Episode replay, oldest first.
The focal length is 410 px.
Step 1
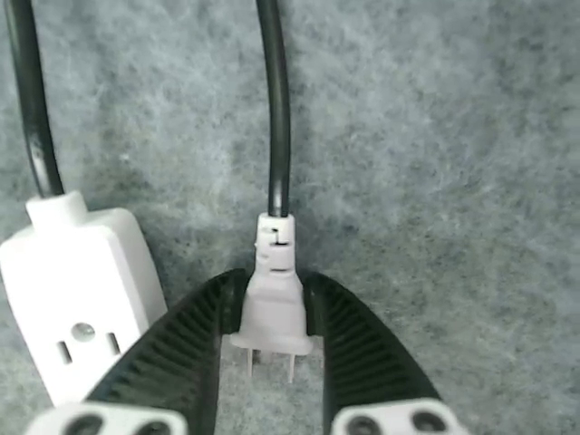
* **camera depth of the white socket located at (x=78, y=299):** 3.9 inches
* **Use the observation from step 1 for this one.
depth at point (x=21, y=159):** 4.4 inches
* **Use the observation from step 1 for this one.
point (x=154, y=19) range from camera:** 4.2 inches
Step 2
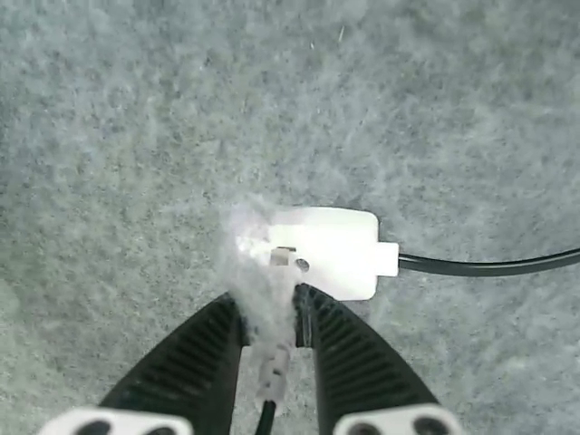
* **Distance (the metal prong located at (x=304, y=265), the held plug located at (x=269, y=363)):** 1.3 inches
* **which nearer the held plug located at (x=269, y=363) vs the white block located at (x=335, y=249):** the held plug
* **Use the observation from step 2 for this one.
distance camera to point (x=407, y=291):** 6.4 inches
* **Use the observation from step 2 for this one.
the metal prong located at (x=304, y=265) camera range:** 5.4 inches
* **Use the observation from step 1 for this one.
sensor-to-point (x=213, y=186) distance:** 4.5 inches
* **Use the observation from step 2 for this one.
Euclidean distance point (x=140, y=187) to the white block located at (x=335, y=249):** 3.2 inches
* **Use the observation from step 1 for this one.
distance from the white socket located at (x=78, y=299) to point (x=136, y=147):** 1.7 inches
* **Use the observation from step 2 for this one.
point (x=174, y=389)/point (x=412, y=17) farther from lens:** point (x=412, y=17)
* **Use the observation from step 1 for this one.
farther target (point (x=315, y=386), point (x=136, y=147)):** point (x=315, y=386)
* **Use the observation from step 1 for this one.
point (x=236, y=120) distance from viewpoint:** 4.4 inches
